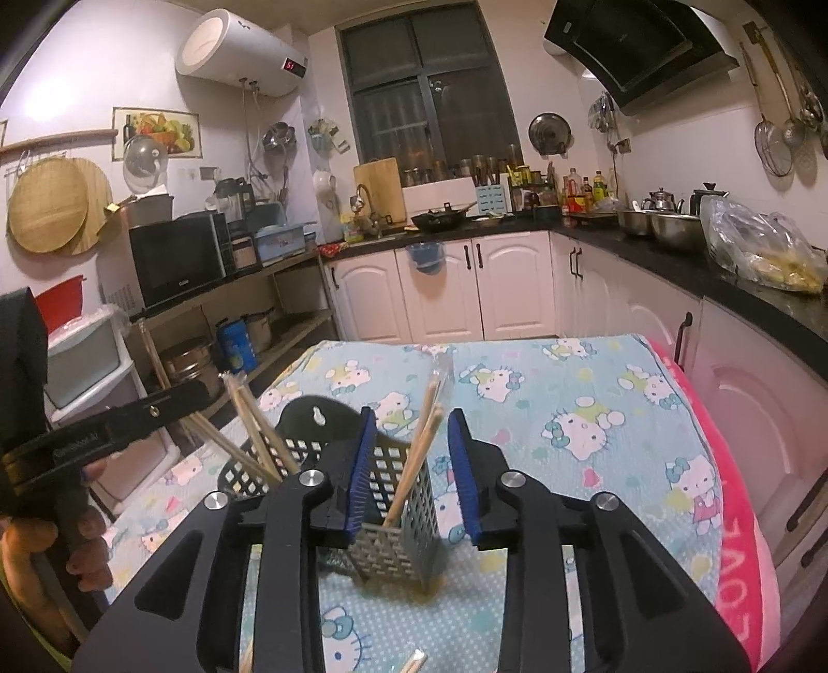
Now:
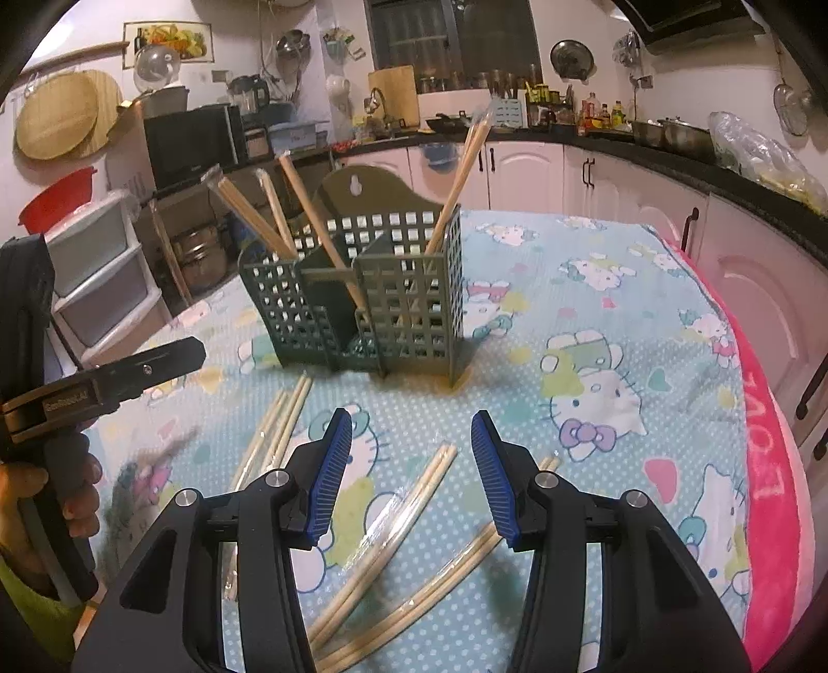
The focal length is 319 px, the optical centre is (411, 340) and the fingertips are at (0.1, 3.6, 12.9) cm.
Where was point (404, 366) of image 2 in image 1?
[381, 576]
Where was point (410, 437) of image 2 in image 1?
[388, 642]
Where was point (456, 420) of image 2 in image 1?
[427, 628]
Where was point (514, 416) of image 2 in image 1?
[480, 625]
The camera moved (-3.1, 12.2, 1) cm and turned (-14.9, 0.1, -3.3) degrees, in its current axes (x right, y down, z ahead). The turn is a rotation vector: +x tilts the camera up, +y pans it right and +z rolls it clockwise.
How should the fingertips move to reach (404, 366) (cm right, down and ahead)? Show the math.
Same point in image 1: (381, 576)
Lens distortion: too large to triangulate
Depth: about 25.9 cm
Right of the camera = (x - centre x) * depth / focal length = (404 - 411) * 25.9 / 319 = -0.6 cm
Down from the camera = (y - centre y) * depth / focal length = (366 - 340) * 25.9 / 319 = 2.1 cm
From the fingertips = (right, down, depth) - fingertips = (-0.6, 2.1, 25.9) - (0.1, 3.6, 12.9) = (-0.7, -1.5, 13.0) cm
Would closing now pinch that exact spot? no
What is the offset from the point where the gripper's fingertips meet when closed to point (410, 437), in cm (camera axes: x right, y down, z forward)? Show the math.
Same point in image 1: (388, 642)
Lens distortion: too large to triangulate
Depth: about 21.1 cm
Right of the camera: about -0.1 cm
Down from the camera: about 6.7 cm
From the fingertips = (right, down, depth) - fingertips = (-0.1, 6.7, 21.1) - (0.1, 3.6, 12.9) = (-0.2, 3.1, 8.2) cm
Would closing now pinch that exact spot? no
